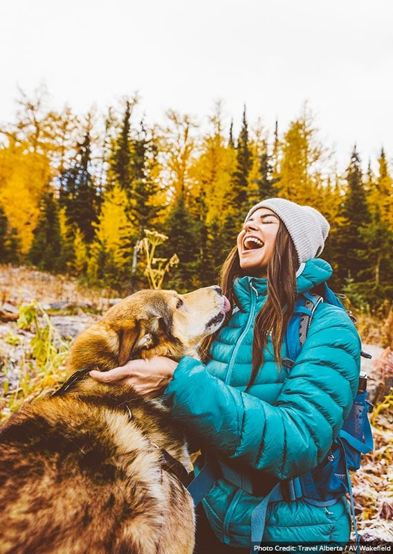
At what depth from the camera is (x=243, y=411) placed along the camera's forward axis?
128 cm

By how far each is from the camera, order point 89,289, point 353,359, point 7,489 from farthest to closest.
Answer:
point 89,289
point 353,359
point 7,489

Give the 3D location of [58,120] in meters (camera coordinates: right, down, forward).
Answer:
(-9.04, -10.26, 21.19)

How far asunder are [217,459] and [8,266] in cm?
1848

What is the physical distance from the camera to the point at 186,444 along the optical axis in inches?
68.7

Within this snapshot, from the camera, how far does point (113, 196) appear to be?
17.5 metres

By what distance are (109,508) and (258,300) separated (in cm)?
122

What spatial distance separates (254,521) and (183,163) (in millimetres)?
20448

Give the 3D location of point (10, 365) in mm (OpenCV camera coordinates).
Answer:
(-2661, 1259, 4617)

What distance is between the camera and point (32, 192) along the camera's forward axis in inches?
852

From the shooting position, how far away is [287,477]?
4.24 feet

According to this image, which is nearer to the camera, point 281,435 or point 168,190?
point 281,435

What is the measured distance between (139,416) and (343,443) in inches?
38.9

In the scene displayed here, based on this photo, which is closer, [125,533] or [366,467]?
[125,533]

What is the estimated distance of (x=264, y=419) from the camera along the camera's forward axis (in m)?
1.27

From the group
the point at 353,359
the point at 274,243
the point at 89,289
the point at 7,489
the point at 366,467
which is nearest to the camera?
the point at 7,489

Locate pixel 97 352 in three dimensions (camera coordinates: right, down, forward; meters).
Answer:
(-0.51, 0.39, 1.66)

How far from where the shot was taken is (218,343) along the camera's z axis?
205cm

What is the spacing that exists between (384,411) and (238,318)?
3.64 m

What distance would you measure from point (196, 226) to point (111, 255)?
14.4 feet

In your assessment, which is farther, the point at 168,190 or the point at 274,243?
the point at 168,190

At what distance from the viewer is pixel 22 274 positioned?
50.8ft

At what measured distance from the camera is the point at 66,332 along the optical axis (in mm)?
6469
